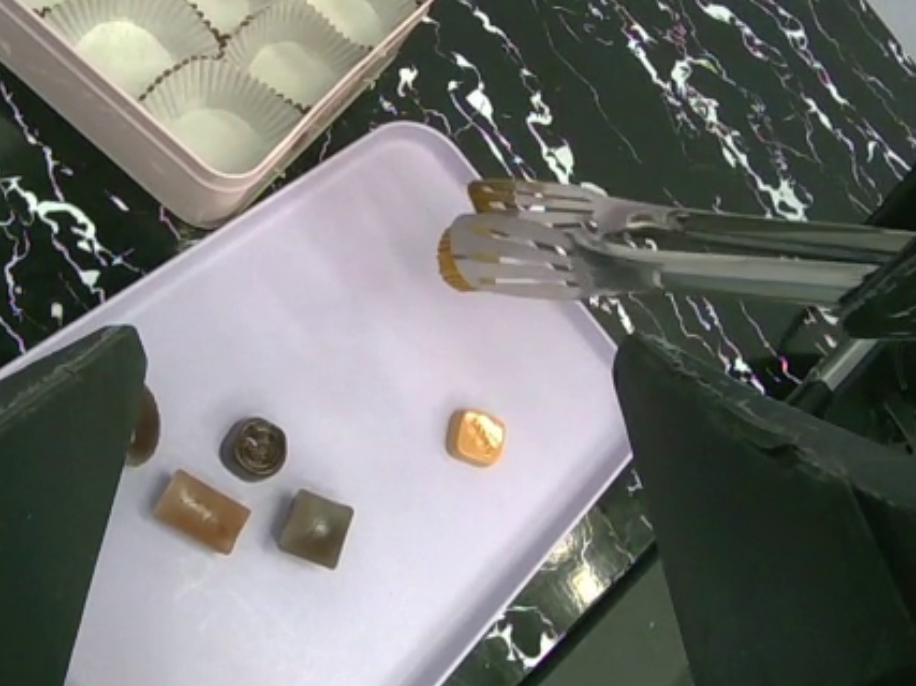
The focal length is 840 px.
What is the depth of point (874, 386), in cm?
52.9
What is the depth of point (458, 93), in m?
0.501
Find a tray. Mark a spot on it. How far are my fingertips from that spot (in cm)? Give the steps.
Where the fingertips would meet: pixel (378, 352), depth ≈ 14.9 cm
Tray: pixel (312, 316), depth ≈ 41.0 cm
Ahead = object depth − fingertip depth = 41.0 − 14.9 = 26.1 cm
Right of the fingertips ≈ -3.6 cm
Down from the fingertips ≈ 1.6 cm
Straight-line distance = √(ahead² + right² + down²) = √(26.1² + (-3.6)² + 1.6²) = 26.4 cm
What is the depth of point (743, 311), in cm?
52.6
